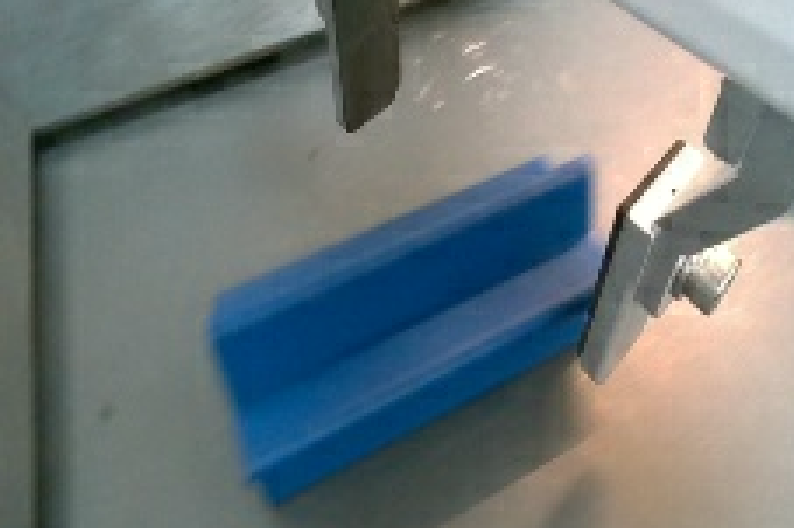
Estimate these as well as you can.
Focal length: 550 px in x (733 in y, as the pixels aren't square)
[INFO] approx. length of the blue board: 3.8 inches
